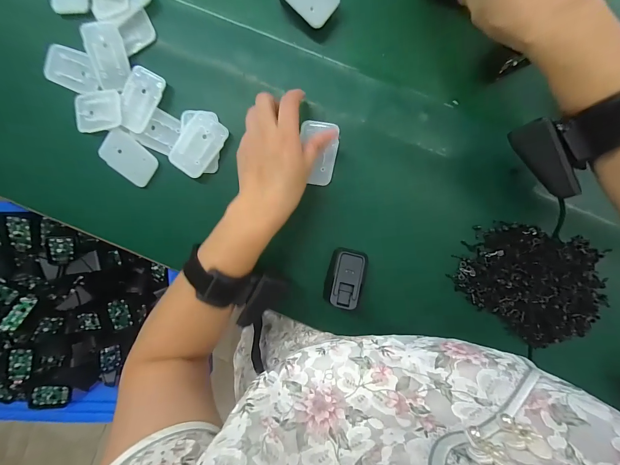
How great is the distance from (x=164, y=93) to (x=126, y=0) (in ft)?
0.316

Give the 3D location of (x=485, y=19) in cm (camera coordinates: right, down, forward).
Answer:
(15.2, -18.5, 25.3)

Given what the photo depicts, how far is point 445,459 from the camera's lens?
0.154 m

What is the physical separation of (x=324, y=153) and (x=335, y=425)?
0.259 m

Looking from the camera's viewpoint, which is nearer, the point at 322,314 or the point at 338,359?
the point at 338,359

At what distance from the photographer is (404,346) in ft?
0.793

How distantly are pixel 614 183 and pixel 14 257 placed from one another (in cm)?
78.4

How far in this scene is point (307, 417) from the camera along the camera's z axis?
18.7 cm

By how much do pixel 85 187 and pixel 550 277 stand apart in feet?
2.711

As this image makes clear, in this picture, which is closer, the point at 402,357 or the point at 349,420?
the point at 349,420

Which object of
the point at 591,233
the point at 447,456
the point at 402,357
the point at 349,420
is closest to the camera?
the point at 447,456

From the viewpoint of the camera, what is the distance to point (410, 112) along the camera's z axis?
13.03 inches

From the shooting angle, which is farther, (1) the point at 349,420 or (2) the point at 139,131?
(2) the point at 139,131

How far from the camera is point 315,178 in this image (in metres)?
0.336

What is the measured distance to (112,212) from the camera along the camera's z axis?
2.282 ft

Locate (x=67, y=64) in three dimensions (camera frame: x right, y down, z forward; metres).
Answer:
(-0.278, -0.192, 0.334)

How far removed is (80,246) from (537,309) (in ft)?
2.271

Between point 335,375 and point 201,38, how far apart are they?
0.376 metres

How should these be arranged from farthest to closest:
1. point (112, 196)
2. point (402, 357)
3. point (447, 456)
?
point (112, 196) > point (402, 357) > point (447, 456)

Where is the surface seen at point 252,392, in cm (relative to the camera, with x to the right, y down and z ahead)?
(-4.0, 11.1, 20.1)

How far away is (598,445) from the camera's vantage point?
0.526 ft

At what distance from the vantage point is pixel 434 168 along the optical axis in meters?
0.338

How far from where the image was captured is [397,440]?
0.560 ft
